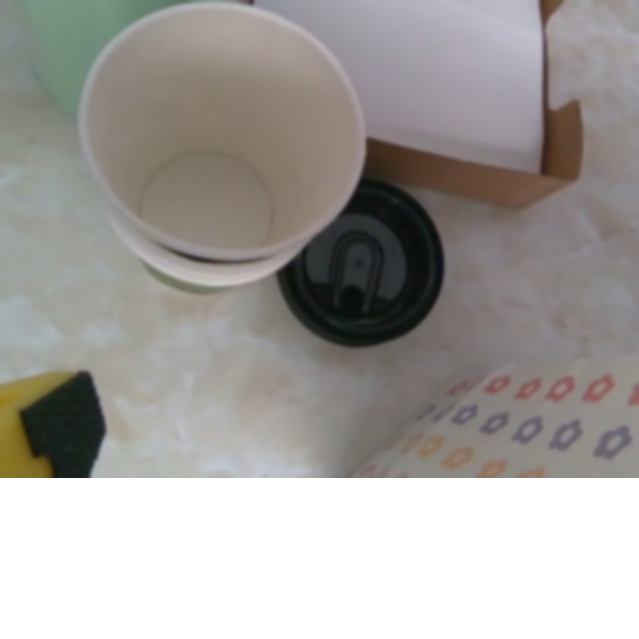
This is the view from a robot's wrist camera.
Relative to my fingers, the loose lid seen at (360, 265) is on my left.
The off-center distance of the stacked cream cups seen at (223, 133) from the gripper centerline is 3.0 inches left.
